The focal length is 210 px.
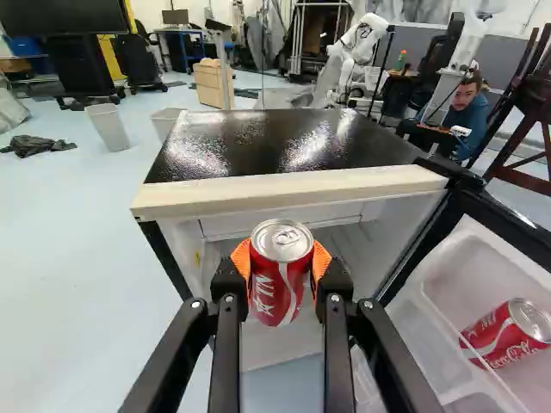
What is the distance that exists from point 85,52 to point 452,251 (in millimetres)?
4718

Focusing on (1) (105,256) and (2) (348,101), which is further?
(2) (348,101)

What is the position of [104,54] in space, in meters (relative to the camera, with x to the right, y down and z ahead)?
(-3.255, -2.903, 3.579)

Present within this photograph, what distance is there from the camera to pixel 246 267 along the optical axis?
15.9 centimetres

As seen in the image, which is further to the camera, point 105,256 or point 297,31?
point 297,31

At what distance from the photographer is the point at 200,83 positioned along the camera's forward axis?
3225mm

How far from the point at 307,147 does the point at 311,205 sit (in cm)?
13.7

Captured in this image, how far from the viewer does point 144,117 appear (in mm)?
2939

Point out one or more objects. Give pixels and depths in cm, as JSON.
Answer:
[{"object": "red can", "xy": [279, 297], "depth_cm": 19.4}]

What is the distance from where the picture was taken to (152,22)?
17.228 ft

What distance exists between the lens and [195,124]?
0.44 meters

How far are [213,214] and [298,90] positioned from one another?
193.87 inches

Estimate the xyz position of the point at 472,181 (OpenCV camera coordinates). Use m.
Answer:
(0.275, -0.048, 0.296)

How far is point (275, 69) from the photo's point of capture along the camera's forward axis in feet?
22.97

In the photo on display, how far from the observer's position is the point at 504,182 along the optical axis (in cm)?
199.1

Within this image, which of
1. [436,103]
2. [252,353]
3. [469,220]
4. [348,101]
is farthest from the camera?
[348,101]

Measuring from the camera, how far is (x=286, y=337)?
836 millimetres

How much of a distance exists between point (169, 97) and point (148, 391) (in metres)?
4.96
